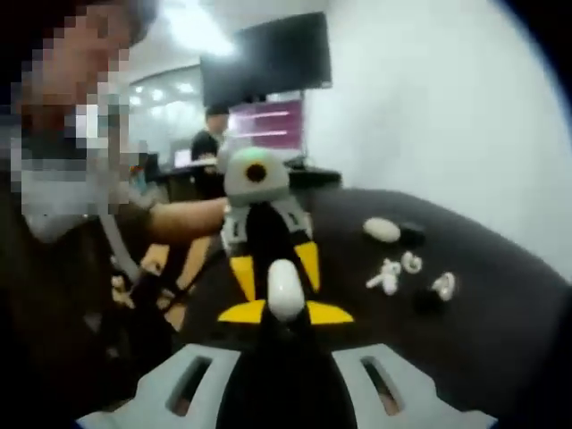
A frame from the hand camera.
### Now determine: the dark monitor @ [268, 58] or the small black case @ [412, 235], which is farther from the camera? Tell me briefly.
That would be the dark monitor.

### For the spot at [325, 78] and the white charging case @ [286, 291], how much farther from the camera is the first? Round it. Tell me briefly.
Estimated 40 centimeters.

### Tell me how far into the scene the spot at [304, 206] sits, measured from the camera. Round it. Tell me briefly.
Close to 46 centimeters.

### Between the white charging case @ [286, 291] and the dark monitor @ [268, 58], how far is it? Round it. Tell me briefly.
81 centimeters

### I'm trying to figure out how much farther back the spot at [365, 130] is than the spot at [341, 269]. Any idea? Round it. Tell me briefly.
Estimated 77 centimeters.

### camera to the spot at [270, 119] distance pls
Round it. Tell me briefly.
70 centimeters, roughly.

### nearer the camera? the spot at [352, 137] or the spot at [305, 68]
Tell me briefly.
The closer one is the spot at [305, 68].

